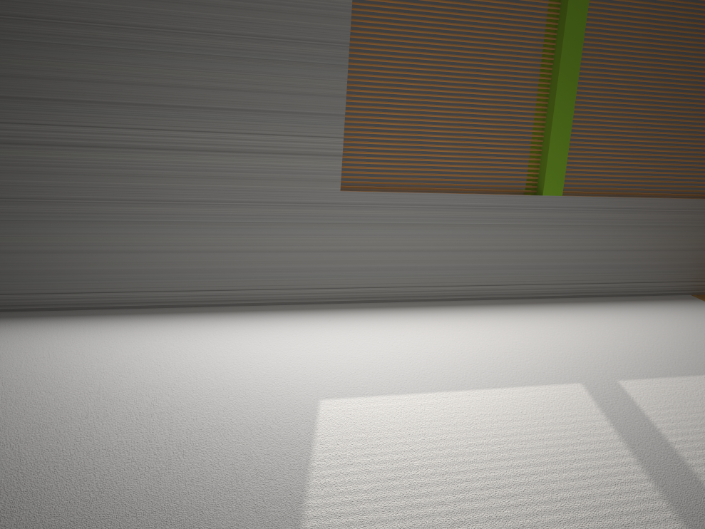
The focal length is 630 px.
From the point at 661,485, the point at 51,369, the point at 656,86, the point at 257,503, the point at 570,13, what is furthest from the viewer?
the point at 656,86

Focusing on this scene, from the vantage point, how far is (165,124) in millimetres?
3169

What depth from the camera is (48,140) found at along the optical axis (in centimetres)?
306

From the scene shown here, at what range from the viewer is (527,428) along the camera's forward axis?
2511 millimetres

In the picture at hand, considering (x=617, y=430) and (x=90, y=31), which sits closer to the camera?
(x=617, y=430)

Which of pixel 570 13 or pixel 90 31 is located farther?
pixel 570 13

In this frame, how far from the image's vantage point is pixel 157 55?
3.06m

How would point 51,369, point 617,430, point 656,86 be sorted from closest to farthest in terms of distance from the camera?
point 617,430 < point 51,369 < point 656,86

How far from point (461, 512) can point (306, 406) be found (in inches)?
30.8

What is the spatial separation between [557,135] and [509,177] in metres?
0.38

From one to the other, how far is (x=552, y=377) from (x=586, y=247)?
4.41ft

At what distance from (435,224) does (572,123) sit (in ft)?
3.37

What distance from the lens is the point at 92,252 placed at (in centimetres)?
327

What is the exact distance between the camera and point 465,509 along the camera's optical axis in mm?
2023

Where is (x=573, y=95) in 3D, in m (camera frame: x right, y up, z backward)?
(1.31, 1.00, -3.67)

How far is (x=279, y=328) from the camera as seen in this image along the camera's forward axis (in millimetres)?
3291

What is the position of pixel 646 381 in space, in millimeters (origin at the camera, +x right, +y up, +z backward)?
(1367, -540, -2981)

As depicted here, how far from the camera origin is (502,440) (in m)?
2.41

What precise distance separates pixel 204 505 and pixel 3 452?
2.43 ft

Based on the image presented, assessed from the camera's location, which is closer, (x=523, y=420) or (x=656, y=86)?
(x=523, y=420)

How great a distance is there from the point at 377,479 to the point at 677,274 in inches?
120

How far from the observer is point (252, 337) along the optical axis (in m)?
3.16

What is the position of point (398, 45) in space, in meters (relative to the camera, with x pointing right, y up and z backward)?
(0.25, 1.21, -3.41)
